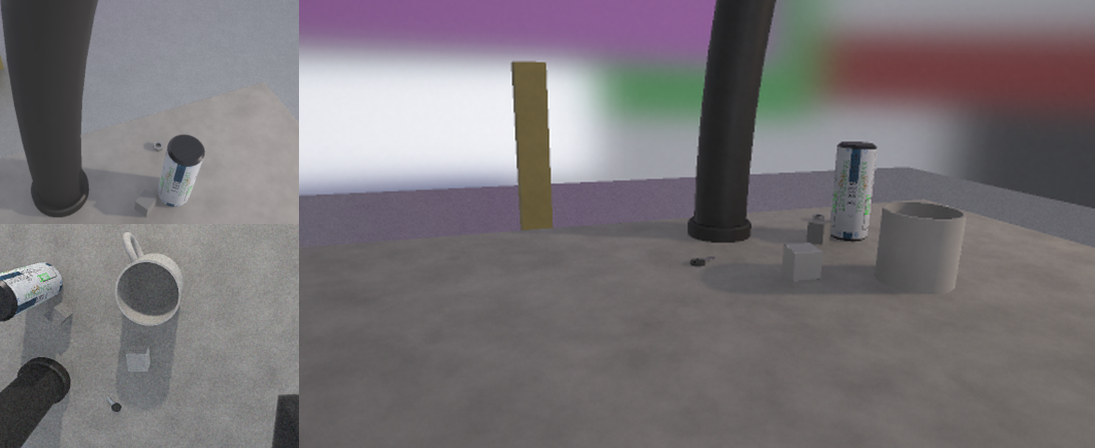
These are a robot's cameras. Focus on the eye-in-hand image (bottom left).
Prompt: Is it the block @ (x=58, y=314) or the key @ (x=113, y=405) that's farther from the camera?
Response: Farther: the key

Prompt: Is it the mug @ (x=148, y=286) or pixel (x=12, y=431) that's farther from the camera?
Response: Farther: the mug @ (x=148, y=286)

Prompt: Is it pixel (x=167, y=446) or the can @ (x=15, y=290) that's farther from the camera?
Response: Farther: pixel (x=167, y=446)

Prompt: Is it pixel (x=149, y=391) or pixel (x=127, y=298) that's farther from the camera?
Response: Farther: pixel (x=149, y=391)

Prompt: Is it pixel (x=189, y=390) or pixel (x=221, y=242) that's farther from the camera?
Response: Farther: pixel (x=189, y=390)

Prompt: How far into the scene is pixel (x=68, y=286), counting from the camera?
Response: It's 46.7 cm away.

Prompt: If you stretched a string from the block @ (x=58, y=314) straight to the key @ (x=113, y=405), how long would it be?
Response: Best guess: 19.7 cm.

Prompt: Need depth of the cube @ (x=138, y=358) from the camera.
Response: 46.0 cm.

